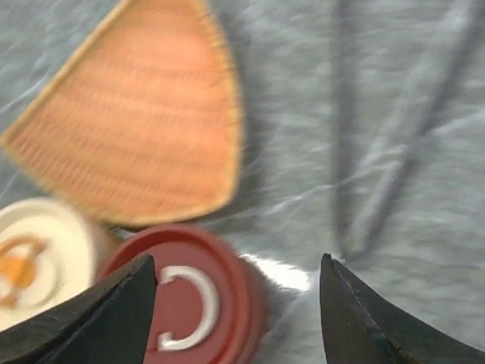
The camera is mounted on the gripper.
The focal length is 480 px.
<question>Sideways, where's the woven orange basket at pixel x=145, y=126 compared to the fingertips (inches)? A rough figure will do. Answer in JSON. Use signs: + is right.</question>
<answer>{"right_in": -4}</answer>
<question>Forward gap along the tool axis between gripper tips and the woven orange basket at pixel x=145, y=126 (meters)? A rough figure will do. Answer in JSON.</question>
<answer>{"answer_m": 0.25}</answer>
